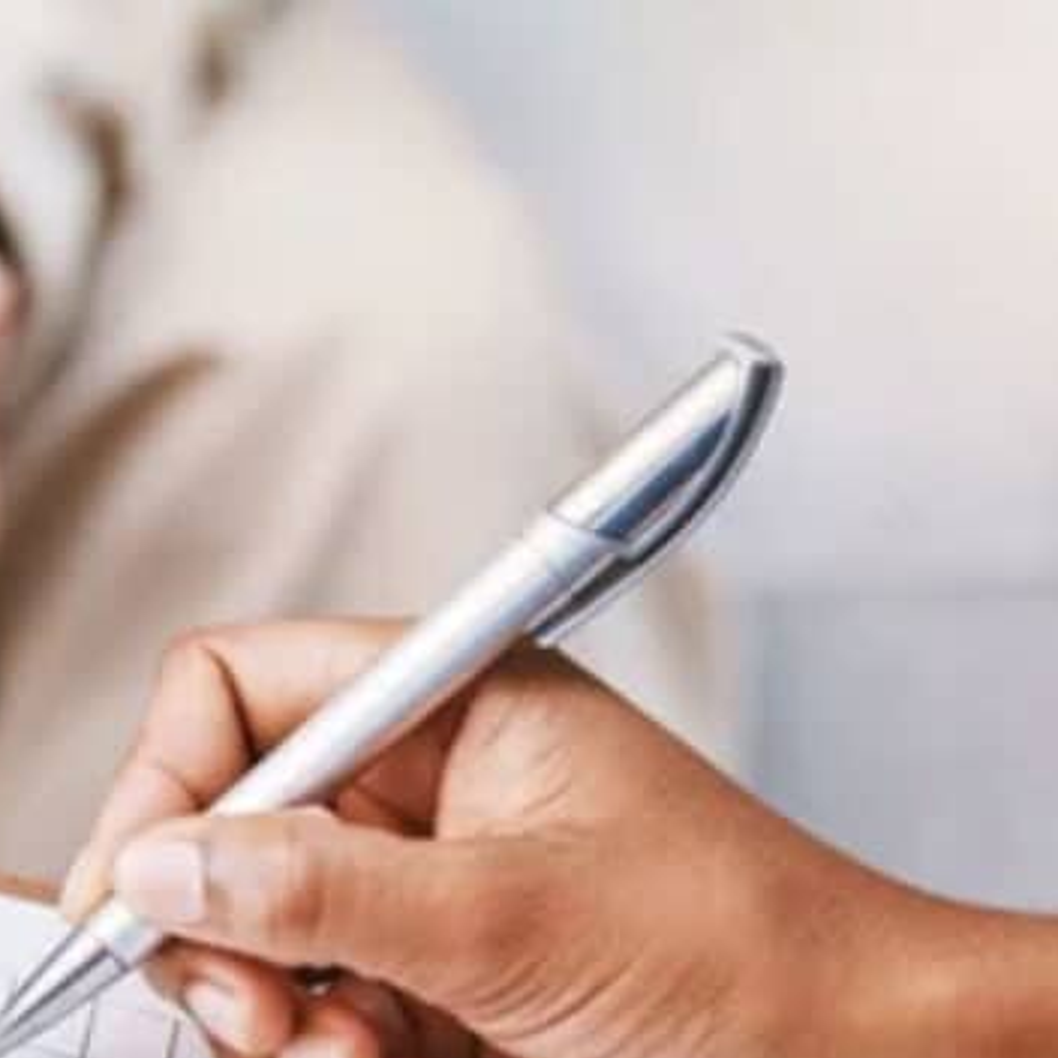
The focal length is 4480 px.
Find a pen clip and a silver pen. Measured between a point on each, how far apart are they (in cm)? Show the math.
Pen clip: pixel (668, 476), depth: about 51.5 cm
Silver pen: pixel (458, 644), depth: about 52.1 cm
Difference in the image plane: about 3.0 cm
Depth difference = 52.1 - 51.5 = 0.6 cm
Distance = sqrt(difference in the image plane^2 + depth difference^2) = sqrt(3.0^2 + 0.6^2) = 3.1 cm
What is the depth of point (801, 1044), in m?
0.524
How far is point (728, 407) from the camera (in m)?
0.513
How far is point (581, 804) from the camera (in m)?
0.528
